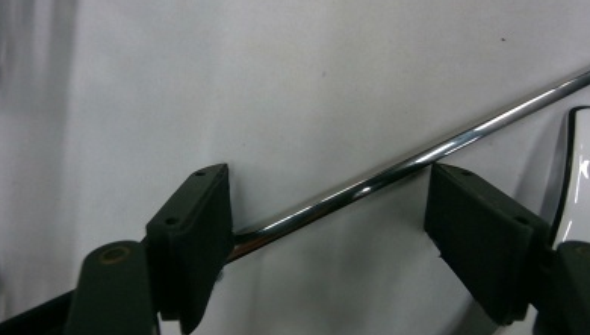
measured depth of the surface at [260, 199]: 103 millimeters
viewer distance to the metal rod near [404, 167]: 101 millimeters
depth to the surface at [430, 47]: 97 millimeters
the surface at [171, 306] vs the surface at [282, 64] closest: the surface at [171, 306]
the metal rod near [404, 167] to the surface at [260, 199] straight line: 46 millimeters
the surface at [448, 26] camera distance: 96 millimeters
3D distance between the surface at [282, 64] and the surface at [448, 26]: 51 millimeters
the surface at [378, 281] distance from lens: 105 millimeters
